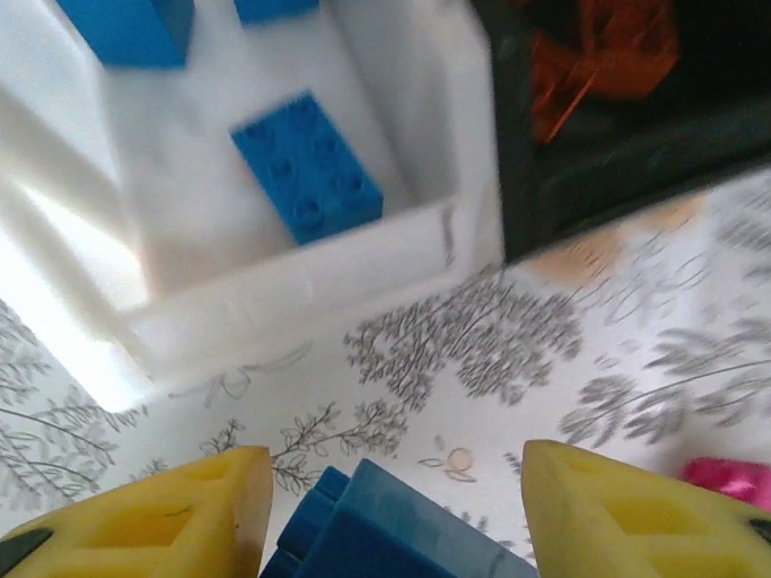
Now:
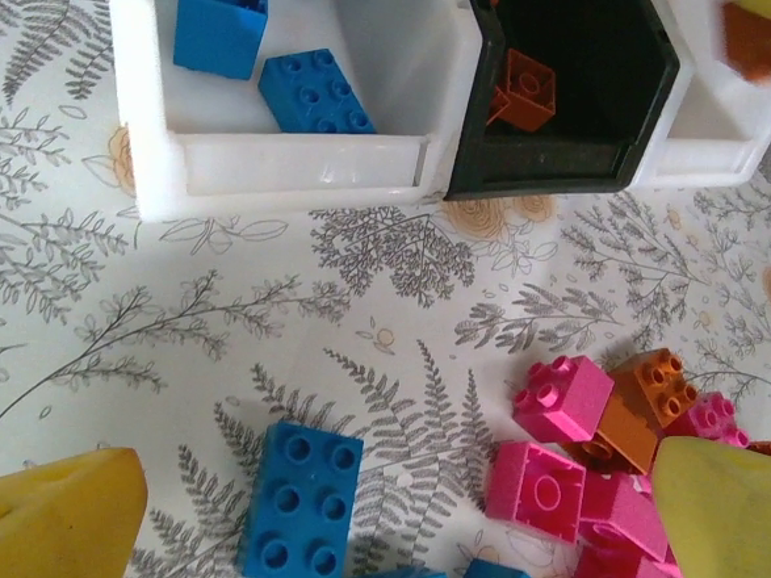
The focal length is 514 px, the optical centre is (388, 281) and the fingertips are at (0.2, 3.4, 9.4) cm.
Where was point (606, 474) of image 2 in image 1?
out of view
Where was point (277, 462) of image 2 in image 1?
out of view
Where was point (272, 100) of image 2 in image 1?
[261, 181]
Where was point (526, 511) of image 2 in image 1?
out of view
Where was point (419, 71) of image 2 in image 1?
[421, 104]
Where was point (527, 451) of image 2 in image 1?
out of view
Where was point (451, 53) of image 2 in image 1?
[443, 84]
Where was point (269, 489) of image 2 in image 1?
out of view
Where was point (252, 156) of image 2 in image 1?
[210, 311]
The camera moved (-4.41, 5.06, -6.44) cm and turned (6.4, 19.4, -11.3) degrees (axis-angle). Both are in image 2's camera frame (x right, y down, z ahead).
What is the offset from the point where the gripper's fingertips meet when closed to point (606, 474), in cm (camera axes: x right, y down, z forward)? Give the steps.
Match in image 1: out of view, so can't triangulate
Estimated depth ≈ 23.3 cm
Right of the camera = (x - centre x) · depth / focal length = (606 - 388) · 23.3 / 514 = 9.9 cm
Down from the camera = (y - centre y) · depth / focal length = (474 - 281) · 23.3 / 514 = 8.7 cm
Offset = (right, down, depth) - fingertips = (9.9, 8.7, 23.3) - (0.2, 3.4, 9.4) = (9.7, 5.3, 13.9) cm
Between the fingers? no
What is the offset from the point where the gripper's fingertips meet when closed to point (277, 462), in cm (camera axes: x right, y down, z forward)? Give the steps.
Match in image 1: out of view, so can't triangulate
Estimated depth ≈ 16.8 cm
Right of the camera = (x - centre x) · depth / focal length = (277 - 388) · 16.8 / 514 = -3.6 cm
Down from the camera = (y - centre y) · depth / focal length = (462 - 281) · 16.8 / 514 = 5.9 cm
Offset = (right, down, depth) - fingertips = (-3.6, 5.9, 16.8) - (0.2, 3.4, 9.4) = (-3.8, 2.5, 7.4) cm
Between the fingers? no
